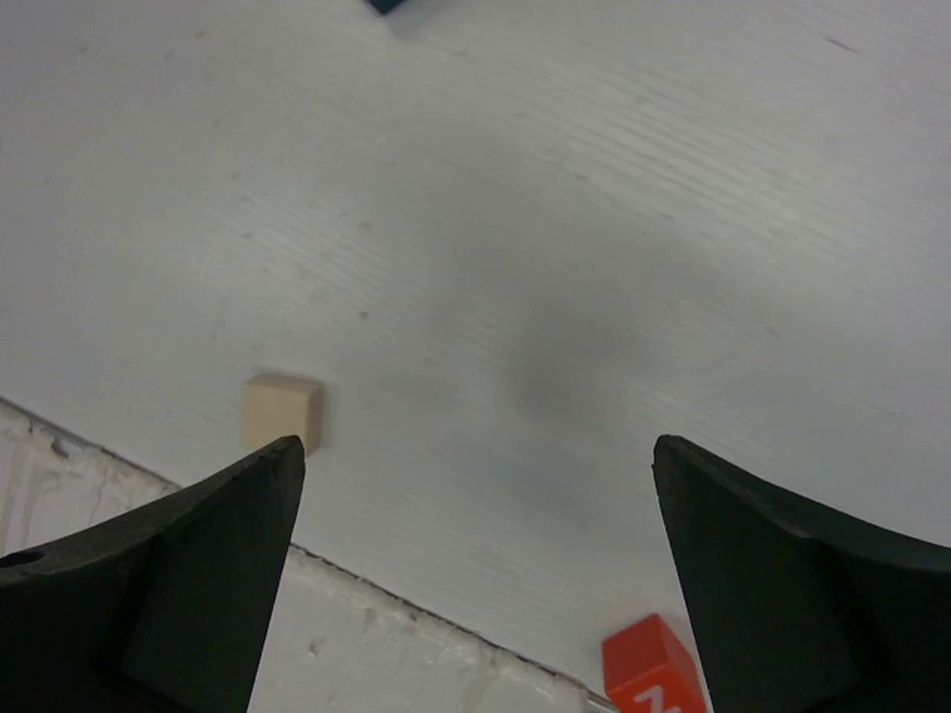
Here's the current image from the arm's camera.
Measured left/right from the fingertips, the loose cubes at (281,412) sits 8.0 centimetres left.
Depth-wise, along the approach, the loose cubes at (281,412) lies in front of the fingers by 5.2 centimetres.
